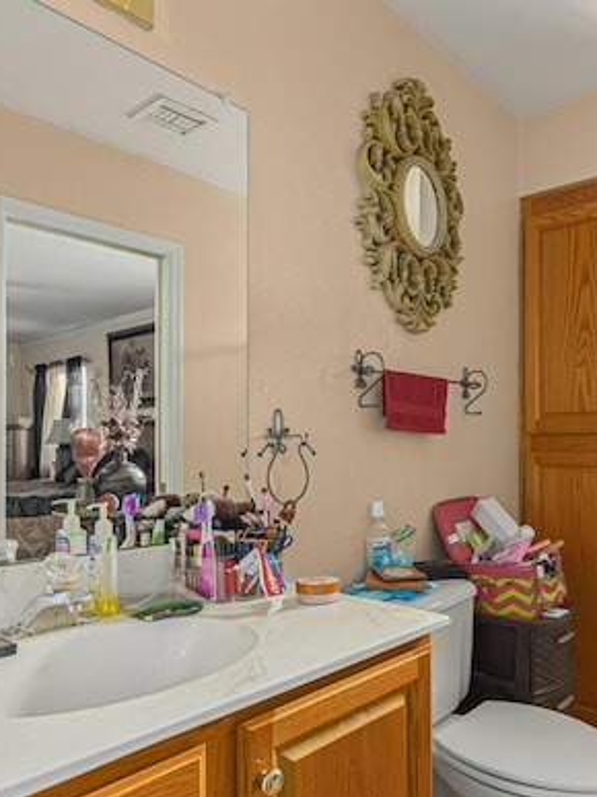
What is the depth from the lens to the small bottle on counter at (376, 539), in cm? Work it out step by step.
Edge pixels: (379, 499), (377, 569)
True size across the view ≈ 21.2 cm
Size in the image = sqrt((379 - 377)^2 + (569 - 499)^2) = 70 px
Focal length ≈ 650 px
Depth = focal length * true size / size in the image = 650 * 21.2 / 70 = 196.9 cm
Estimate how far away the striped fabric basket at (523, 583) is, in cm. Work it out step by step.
Edge pixels: (475, 593), (566, 585)
True size across the view ≈ 29.9 cm
Size in the image = sqrt((566 - 475)^2 + (593 - 585)^2) = 91 px
Depth = focal length * true size / size in the image = 650 * 29.9 / 91 = 213.6 cm
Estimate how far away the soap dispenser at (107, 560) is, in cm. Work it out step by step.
Edge pixels: (102, 502), (105, 619)
True size across the view ≈ 22.8 cm
Size in the image = sqrt((105 - 102)^2 + (619 - 502)^2) = 117 px
Depth = focal length * true size / size in the image = 650 * 22.8 / 117 = 126.7 cm
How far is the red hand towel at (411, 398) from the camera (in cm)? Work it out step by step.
Edge pixels: (381, 402), (447, 402)
True size across the view ≈ 21.1 cm
Size in the image = 447 - 381 = 66 px
Depth = focal length * true size / size in the image = 650 * 21.1 / 66 = 207.8 cm
